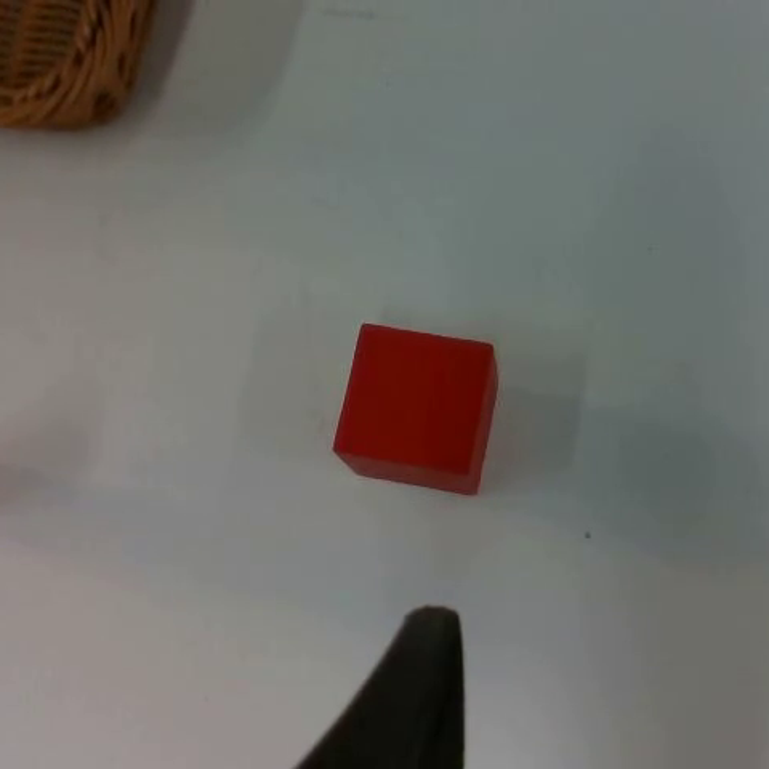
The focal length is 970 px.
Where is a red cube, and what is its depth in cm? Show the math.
Pixel: (415, 420)
Endpoints: (403, 481), (430, 334)
Apparent size = √((430 − 403)² + (481 − 334)²) = 149 px
Actual size ≈ 5.5 cm
Distance from the camera = focal length × actual size ÷ apparent size = 970 × 5.5 ÷ 149 = 35.8 cm
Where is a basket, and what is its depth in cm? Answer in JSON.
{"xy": [52, 39], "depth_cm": 42.4}
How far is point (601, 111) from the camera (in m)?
0.423
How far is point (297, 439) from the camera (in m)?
0.387
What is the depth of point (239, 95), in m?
0.432
